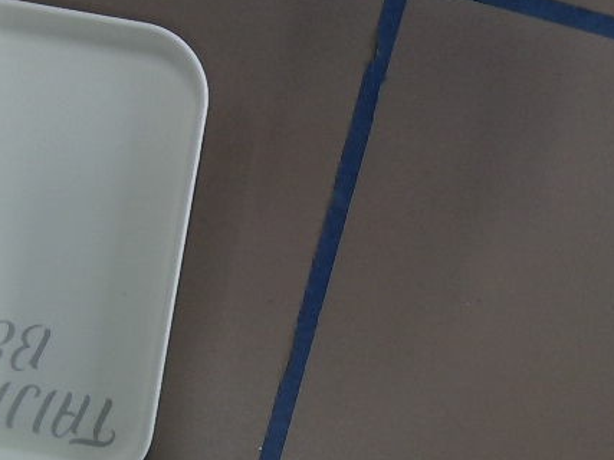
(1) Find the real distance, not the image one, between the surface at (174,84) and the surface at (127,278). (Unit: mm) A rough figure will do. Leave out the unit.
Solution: 96
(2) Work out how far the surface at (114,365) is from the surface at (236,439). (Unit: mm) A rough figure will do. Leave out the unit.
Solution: 71
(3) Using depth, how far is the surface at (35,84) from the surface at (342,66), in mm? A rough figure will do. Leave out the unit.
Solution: 147
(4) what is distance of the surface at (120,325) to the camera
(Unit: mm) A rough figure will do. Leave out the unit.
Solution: 321
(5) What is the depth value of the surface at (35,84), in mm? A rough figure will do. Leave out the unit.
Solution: 315
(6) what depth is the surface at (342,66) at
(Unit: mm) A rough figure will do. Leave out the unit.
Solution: 324
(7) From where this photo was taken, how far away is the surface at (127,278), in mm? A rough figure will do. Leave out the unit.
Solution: 320
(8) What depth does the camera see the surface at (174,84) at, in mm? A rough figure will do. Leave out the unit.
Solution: 317
